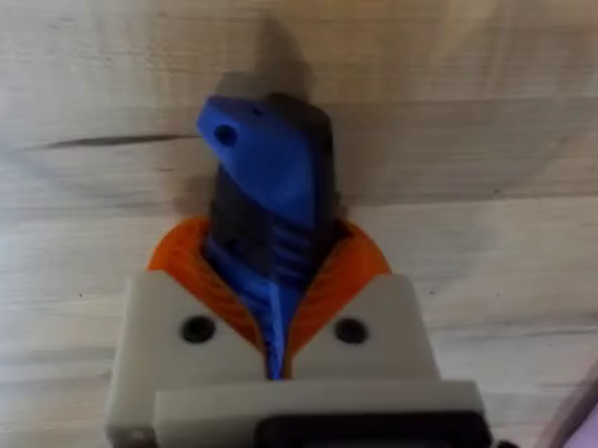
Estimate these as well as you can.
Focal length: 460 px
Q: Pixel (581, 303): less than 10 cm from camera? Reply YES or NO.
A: NO.
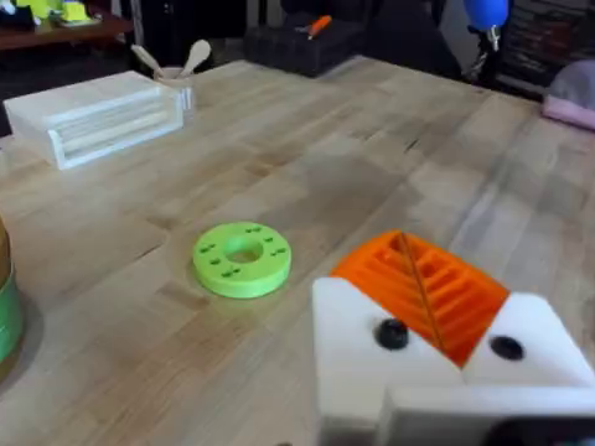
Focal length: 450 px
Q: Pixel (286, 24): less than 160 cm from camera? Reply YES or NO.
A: YES.
